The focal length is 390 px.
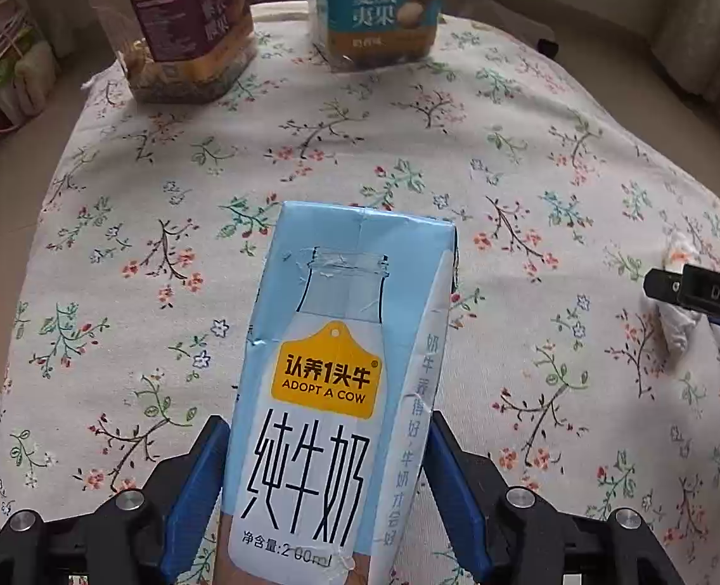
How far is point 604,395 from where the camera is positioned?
0.178 m

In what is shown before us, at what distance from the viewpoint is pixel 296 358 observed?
97 millimetres

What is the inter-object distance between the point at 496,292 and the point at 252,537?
0.545 ft

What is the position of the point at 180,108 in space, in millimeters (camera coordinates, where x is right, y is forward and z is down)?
(-134, 256, -146)

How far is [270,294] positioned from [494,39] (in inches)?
14.89

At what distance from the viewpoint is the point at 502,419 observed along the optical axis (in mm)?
171

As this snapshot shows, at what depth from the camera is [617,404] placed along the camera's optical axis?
0.176 metres

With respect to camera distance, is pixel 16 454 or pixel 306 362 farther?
pixel 16 454

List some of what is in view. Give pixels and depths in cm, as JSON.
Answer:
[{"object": "floral-clothed table", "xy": [523, 173], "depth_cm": 24.4}, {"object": "pale blue milk carton", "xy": [333, 408], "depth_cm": 9.2}]

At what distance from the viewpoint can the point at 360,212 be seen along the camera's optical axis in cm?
10.4

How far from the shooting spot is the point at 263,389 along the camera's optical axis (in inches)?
3.76

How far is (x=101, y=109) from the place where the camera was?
0.263m

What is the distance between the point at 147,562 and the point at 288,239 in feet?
0.282

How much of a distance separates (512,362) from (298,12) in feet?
1.179

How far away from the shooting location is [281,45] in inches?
11.57

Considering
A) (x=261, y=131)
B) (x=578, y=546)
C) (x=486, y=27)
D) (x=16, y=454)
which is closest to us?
(x=578, y=546)

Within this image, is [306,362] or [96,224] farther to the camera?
[96,224]

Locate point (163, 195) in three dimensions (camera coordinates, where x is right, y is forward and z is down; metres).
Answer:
(-0.122, 0.219, -0.064)
